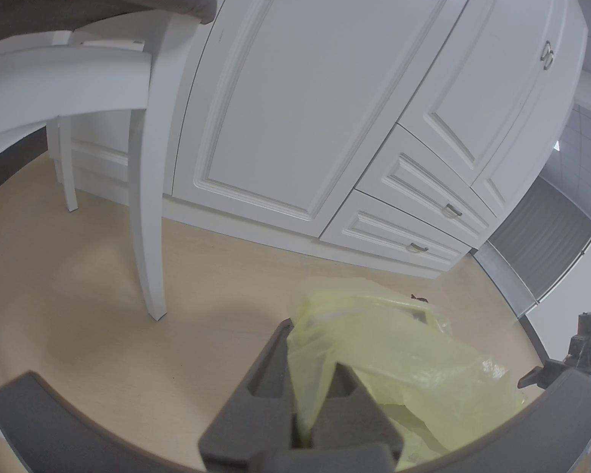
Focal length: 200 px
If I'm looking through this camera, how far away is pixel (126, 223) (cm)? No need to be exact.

It's roughly 40 cm from the lens.

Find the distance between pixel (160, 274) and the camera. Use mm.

It's roughly 240 mm from the lens.

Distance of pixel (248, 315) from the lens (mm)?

Its depth is about 402 mm.

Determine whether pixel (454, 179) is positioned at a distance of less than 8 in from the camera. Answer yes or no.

No

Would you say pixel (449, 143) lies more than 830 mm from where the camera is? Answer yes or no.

No

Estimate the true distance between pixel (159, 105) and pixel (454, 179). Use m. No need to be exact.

I'd say 0.68 m.

